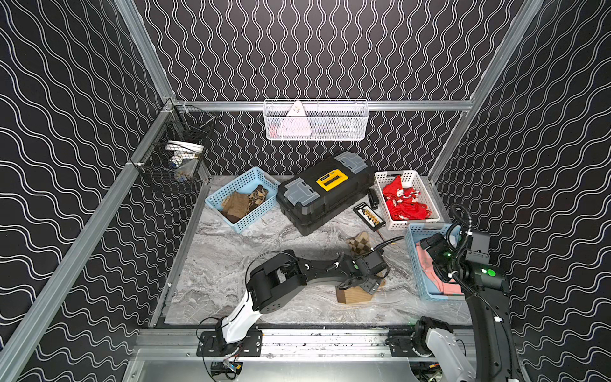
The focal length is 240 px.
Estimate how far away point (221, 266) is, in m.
0.92
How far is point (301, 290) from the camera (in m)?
0.49
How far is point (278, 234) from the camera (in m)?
1.01
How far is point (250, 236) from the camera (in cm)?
101.1
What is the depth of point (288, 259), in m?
0.53
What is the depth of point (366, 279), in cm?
74.5
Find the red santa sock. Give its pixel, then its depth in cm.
(394, 196), 103.4 cm
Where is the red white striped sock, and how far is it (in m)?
(404, 210), 1.001 m
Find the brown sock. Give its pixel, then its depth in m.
(234, 206), 1.005 m
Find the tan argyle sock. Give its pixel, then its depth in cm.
(258, 196), 106.4 cm
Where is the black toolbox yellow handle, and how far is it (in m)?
(301, 198), 0.909 m
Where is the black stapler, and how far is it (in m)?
(373, 198), 1.102 m
